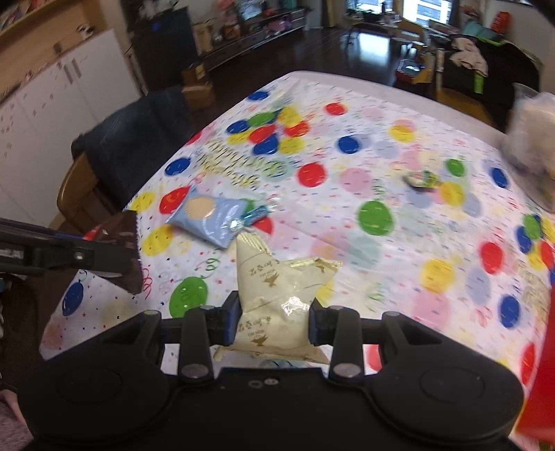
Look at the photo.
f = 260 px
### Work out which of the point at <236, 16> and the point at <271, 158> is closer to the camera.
The point at <271, 158>.

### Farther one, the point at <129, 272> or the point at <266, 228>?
The point at <266, 228>.

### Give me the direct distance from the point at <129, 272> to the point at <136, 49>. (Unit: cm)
About 241.6 centimeters.

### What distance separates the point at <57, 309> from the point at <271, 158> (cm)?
About 38.5 centimeters.

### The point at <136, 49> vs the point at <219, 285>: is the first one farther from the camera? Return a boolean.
True

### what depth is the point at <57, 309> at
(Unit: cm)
About 25.9 centimeters.

